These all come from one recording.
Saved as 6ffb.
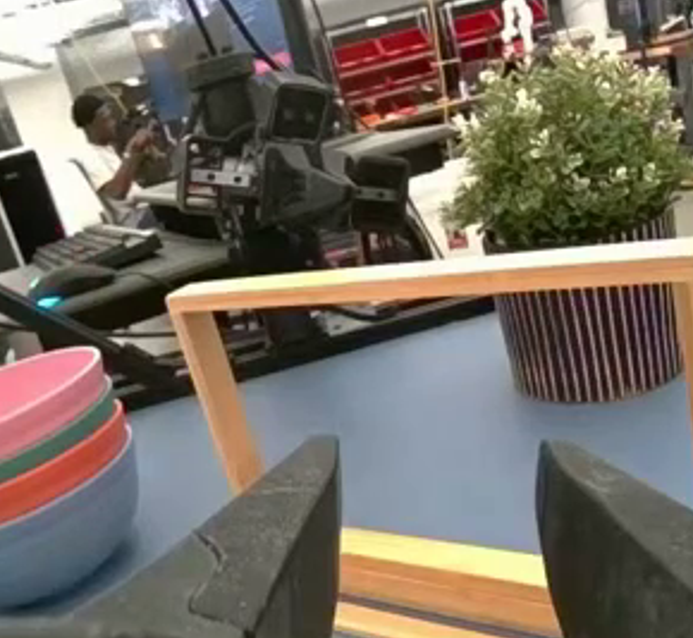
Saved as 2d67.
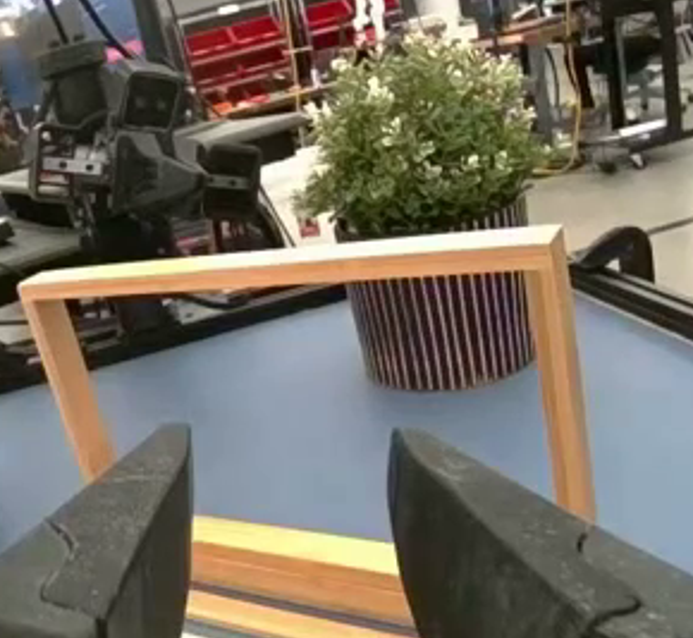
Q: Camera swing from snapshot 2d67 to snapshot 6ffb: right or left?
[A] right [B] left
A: [B]
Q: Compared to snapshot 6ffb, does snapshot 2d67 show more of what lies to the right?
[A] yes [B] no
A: [A]
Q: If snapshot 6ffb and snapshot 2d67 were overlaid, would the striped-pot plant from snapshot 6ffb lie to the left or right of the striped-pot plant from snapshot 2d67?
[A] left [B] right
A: [B]
